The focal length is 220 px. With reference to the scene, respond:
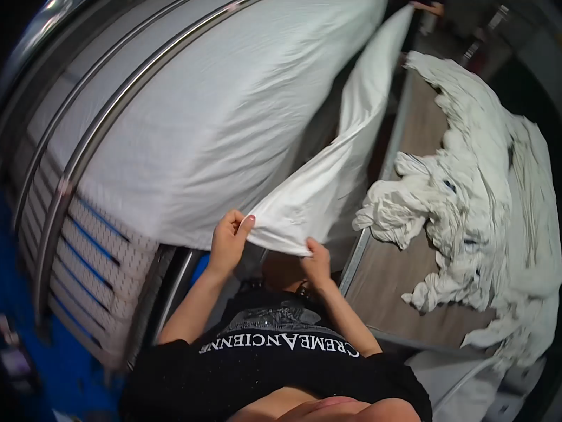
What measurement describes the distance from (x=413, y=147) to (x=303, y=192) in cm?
87.5

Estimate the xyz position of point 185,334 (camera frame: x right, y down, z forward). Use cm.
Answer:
(-17.5, 21.4, 31.1)

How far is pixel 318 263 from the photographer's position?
1.545 ft

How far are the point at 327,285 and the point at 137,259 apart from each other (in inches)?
17.93

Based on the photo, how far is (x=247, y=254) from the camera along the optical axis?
1.393m

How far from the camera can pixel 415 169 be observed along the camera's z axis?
0.879 meters

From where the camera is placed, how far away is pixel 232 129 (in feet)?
1.778

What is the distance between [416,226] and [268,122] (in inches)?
29.17

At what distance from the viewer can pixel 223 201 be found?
2.145 feet

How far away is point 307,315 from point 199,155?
0.435 metres

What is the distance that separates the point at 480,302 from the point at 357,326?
1.033 metres

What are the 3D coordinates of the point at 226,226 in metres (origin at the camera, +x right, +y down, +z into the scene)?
(-0.095, 0.027, 0.368)

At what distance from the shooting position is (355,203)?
150.1cm

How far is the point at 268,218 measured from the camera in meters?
0.413

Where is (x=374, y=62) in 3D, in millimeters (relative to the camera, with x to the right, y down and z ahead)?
(449, -753, 823)

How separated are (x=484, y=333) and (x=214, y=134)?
167.3 cm

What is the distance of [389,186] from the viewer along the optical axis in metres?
0.855

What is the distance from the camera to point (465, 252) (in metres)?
0.708
